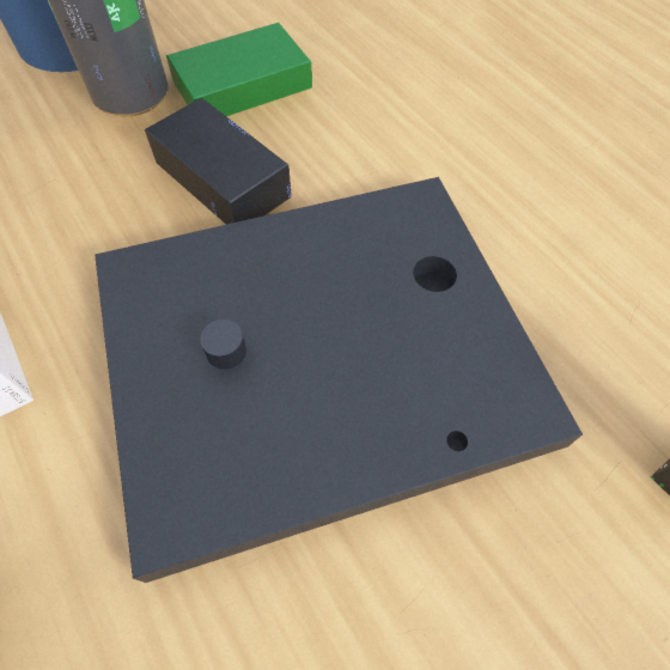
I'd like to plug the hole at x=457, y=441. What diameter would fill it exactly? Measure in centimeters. 0.9 cm
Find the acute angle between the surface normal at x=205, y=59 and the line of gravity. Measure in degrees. 0 deg
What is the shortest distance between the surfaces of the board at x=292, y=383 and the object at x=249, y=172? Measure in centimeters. 0.6 cm
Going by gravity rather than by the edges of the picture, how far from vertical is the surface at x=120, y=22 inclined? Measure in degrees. 0 deg
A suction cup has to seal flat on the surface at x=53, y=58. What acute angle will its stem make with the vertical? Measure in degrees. 90 deg
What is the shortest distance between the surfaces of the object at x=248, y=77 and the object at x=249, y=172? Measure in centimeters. 0.9 cm
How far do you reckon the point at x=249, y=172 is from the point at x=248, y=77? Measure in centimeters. 9.5 cm
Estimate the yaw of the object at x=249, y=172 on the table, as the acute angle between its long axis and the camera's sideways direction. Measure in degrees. 46 deg
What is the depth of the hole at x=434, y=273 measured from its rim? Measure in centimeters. 1.6 cm
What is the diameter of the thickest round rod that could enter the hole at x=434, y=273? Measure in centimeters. 2.3 cm
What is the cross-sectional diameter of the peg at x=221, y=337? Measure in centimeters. 1.9 cm
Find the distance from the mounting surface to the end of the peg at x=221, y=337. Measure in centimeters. 1.4 cm
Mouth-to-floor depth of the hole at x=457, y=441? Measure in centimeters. 0.9 cm
